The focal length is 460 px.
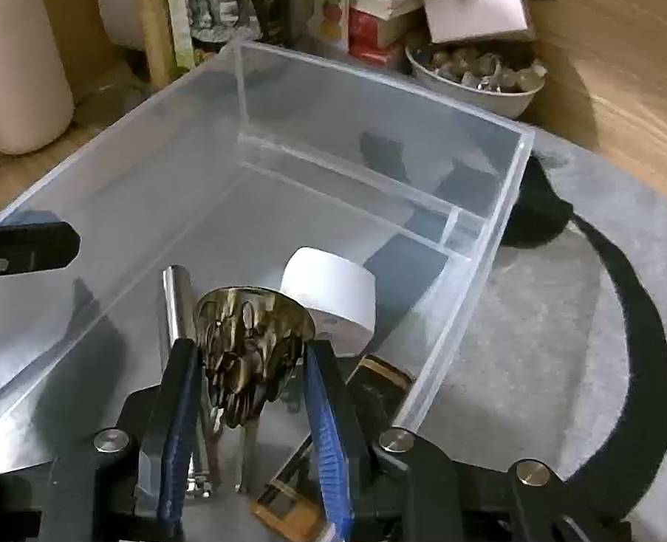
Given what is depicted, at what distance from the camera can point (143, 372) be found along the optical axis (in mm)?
182

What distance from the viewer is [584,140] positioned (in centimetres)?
34.0

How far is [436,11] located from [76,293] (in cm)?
29.2

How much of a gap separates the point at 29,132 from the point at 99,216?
0.575ft

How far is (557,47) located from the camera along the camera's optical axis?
30.7cm

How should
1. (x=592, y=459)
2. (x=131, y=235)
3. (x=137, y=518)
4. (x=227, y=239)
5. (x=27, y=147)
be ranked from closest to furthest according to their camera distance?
1. (x=137, y=518)
2. (x=592, y=459)
3. (x=131, y=235)
4. (x=227, y=239)
5. (x=27, y=147)

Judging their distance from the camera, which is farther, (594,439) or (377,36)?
(377,36)

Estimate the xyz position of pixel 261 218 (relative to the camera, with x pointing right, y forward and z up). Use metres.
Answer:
(-0.039, 0.244, 0.029)

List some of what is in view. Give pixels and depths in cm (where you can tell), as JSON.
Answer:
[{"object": "clear plastic bin", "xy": [379, 125]}, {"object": "white plug", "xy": [331, 298], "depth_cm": 16.8}]

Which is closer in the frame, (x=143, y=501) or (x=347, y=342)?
(x=143, y=501)

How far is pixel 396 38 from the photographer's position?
0.976 ft

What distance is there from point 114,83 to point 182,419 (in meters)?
0.392

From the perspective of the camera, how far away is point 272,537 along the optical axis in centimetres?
14.5

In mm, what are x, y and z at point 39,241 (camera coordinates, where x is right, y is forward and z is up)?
(-106, 141, 10)

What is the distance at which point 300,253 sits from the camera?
17.9cm

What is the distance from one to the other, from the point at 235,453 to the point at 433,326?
104 mm

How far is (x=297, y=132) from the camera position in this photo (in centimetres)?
24.8

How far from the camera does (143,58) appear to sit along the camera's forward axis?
39.1 cm
